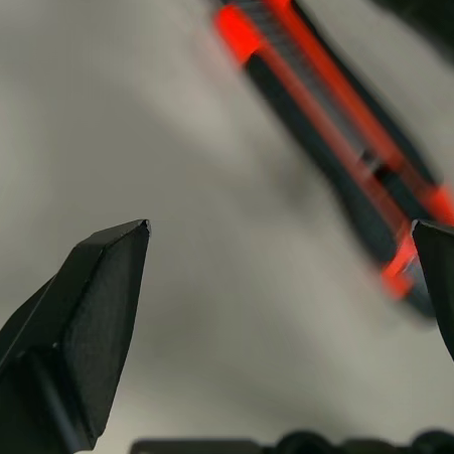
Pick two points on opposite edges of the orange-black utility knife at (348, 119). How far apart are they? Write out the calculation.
True size: about 2.6 cm
Edge pixels: (304, 149), (379, 99)
Size in the image = sqrt((379 - 304)^2 + (149 - 99)^2) = 90 px
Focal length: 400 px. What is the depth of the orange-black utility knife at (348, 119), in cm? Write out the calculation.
Distance = focal length * true size / size in the image = 400 * 2.6 / 90 = 11.6 cm
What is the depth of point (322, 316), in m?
0.131
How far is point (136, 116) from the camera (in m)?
0.112
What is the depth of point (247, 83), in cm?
11.7
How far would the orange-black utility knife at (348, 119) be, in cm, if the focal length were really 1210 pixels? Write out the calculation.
Distance = focal length * true size / size in the image = 1210 * 2.6 / 90 = 35.0 cm
